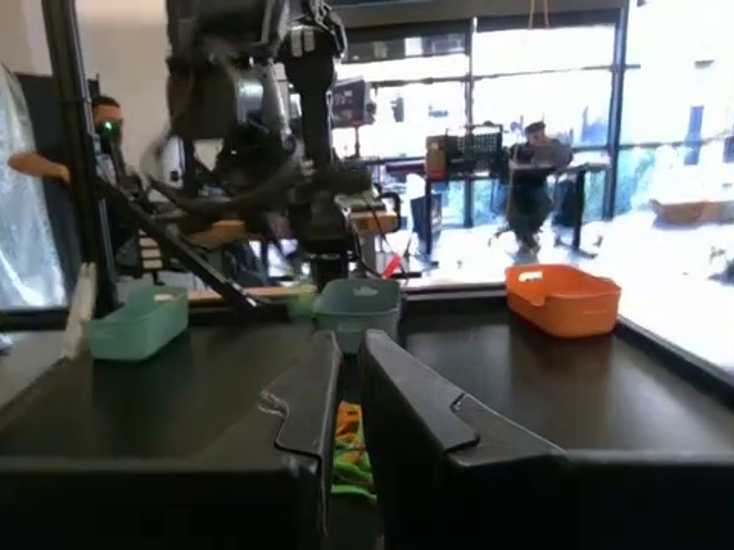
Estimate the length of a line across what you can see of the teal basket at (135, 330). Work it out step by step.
Real span: about 15.0 cm
Edge pixels: (94, 355), (186, 295)
Span in pixels = sqrt((186 - 94)^2 + (355 - 295)^2) = 110 px
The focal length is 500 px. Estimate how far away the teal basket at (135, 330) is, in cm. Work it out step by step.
Distance from the camera = focal length * real span / span in pixels = 500 * 15.0 / 110 = 68.2 cm
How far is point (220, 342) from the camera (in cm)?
68.8
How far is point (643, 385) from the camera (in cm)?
49.4
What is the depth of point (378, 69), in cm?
356.4
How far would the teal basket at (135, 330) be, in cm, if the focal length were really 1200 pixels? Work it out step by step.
Distance from the camera = focal length * real span / span in pixels = 1200 * 15.0 / 110 = 163.6 cm
